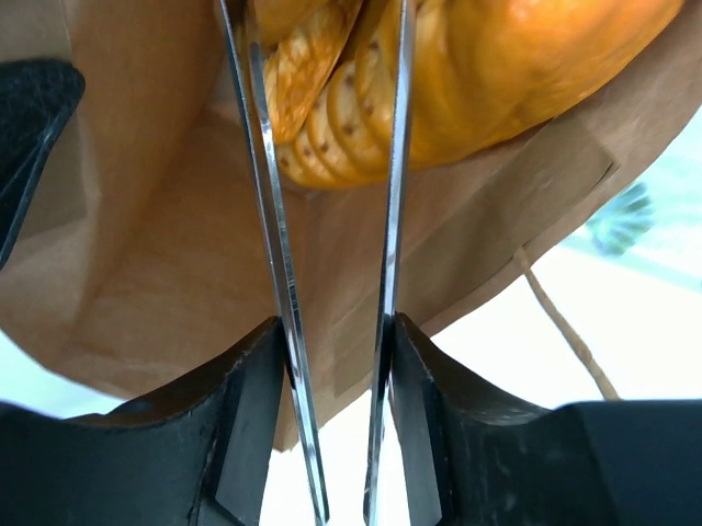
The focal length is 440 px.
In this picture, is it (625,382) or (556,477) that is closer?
(556,477)

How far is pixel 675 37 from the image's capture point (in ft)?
0.45

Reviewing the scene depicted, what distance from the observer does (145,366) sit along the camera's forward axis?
0.684ft

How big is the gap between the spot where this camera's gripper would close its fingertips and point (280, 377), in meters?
0.03

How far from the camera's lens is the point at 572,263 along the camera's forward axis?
32.1 cm

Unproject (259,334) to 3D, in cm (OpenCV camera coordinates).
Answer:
(-2.6, 1.9, 11.9)

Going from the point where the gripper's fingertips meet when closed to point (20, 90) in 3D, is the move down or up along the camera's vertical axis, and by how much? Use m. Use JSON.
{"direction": "up", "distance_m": 0.074}

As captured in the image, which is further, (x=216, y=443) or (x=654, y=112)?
(x=654, y=112)

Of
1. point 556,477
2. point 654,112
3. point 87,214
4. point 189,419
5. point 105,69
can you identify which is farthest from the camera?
point 87,214

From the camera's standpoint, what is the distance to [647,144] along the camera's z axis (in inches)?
5.47

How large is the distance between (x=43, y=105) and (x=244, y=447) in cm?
13.1

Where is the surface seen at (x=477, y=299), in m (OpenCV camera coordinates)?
(0.049, 0.013, 0.169)

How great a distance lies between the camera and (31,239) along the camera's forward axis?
17.4 cm

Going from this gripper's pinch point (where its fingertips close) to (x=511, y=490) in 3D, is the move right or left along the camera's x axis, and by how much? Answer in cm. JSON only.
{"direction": "right", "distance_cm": 2.0}

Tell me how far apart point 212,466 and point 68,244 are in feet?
0.54

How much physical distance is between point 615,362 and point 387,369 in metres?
0.27

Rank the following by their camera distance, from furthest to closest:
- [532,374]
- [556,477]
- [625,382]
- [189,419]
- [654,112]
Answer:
[532,374], [625,382], [654,112], [189,419], [556,477]

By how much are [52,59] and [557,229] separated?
17.9 cm

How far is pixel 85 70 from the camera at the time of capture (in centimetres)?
15.6

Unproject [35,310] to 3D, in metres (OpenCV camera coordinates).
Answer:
(-0.136, 0.019, 0.183)

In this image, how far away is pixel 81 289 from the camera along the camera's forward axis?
0.20 meters

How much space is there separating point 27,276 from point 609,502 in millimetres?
213

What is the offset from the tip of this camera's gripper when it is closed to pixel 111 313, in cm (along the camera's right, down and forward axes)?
(-11.6, 0.5, 6.6)

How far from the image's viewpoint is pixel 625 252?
29.8 centimetres

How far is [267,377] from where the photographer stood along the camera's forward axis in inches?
4.21

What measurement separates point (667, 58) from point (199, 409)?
0.17 m
